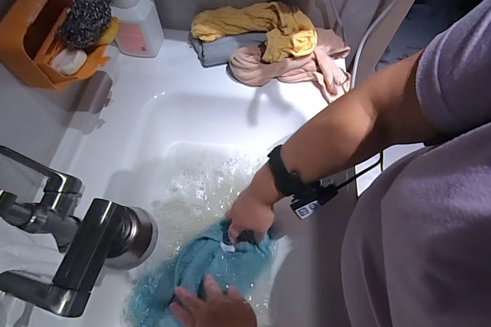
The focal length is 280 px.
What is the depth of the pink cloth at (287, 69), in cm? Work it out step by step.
Edge pixels: (232, 55), (350, 79)
True size ≈ 24.9 cm
Size in the image = √((350 - 232)² + (79 - 55)²) = 120 px
Distance = focal length · true size / size in the image = 280 · 24.9 / 120 = 58.1 cm
